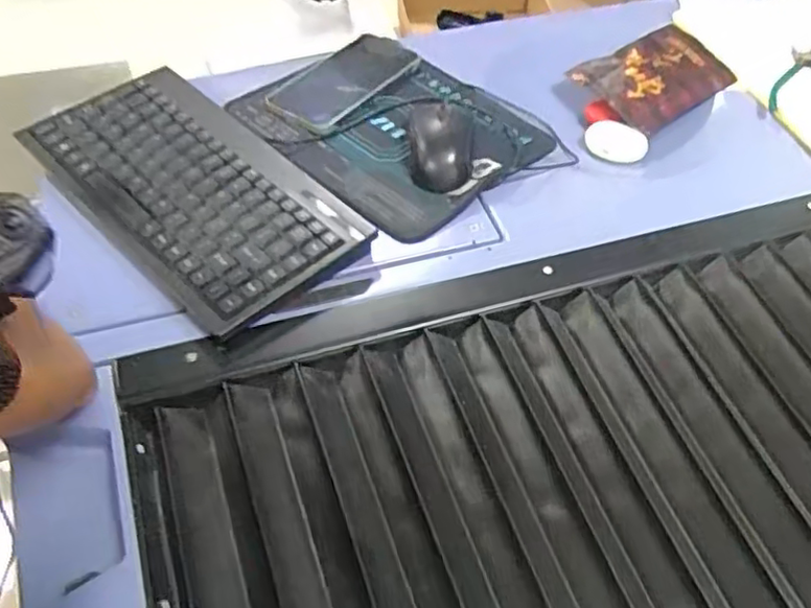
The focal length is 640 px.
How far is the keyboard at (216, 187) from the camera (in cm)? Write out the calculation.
Opposite edges: (17, 133), (373, 237)
Physical size ≈ 30.3 cm
Apparent size = √((373 − 17)² + (237 − 133)²) = 371 px
Distance = focal length × physical size / apparent size = 640 × 30.3 / 371 = 52.3 cm
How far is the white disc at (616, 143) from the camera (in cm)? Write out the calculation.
Opposite edges: (585, 131), (646, 155)
Physical size ≈ 6.8 cm
Apparent size = √((646 − 585)² + (155 − 131)²) = 66 px
Distance = focal length × physical size / apparent size = 640 × 6.8 / 66 = 65.9 cm
